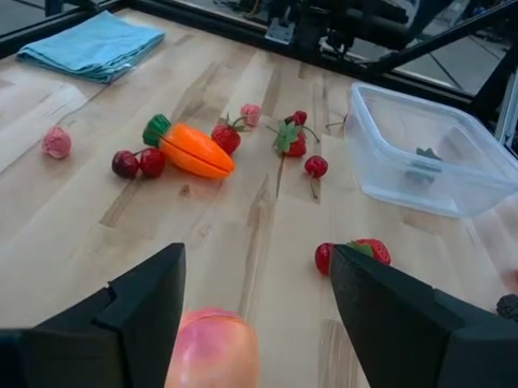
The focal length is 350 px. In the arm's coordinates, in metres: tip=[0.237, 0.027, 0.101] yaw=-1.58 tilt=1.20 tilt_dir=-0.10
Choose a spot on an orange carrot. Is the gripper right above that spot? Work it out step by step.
Orange carrot: pixel (192, 151)
Going straight down, the gripper lands: below the image
Gap right in the image ≈ -0.020 m
Gap up in the image ≈ 0.212 m
Image right, in the arm's axes = (cos(yaw), sin(yaw)) = (cos(-1.58), sin(-1.58)) = (-0.009, -1.000)
Image up, in the arm's axes = (-sin(yaw), cos(yaw)) = (1.000, -0.009)
Move = gap right * image right + gap up * image up = -0.020 * (-0.009, -1.000) + 0.212 * (1.000, -0.009) = (0.212, 0.018) m
Target = tip + move = (0.237, 0.027) + (0.212, 0.018) = (0.449, 0.045) m
Length of the move = sqrt(0.212^2 + 0.018^2) = 0.213 m
Lined up (within 0.02 m)? 0.213 >= 0.02, so no
